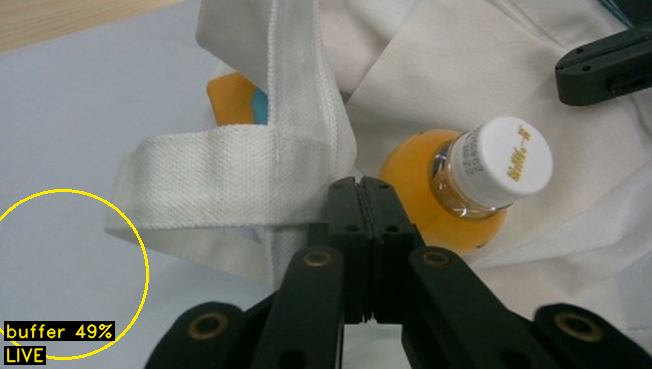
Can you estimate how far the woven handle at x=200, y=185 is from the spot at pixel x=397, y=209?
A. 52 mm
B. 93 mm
A. 52 mm
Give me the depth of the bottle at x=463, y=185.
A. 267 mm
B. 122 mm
B. 122 mm
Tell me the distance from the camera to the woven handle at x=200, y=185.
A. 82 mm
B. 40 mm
A. 82 mm
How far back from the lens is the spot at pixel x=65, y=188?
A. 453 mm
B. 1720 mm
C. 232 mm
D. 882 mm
C. 232 mm
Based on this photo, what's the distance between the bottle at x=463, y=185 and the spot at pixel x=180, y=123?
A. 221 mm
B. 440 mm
A. 221 mm
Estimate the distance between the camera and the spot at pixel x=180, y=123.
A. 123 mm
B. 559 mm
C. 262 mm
C. 262 mm
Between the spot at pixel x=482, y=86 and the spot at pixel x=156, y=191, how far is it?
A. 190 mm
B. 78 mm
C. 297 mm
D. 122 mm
A. 190 mm
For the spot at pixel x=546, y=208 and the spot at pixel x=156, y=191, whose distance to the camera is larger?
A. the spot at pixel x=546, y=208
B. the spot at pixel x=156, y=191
A. the spot at pixel x=546, y=208
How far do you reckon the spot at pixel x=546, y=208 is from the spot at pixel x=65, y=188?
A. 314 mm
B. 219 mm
A. 314 mm
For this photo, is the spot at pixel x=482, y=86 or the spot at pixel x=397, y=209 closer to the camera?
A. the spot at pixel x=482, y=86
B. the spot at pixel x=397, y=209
B. the spot at pixel x=397, y=209
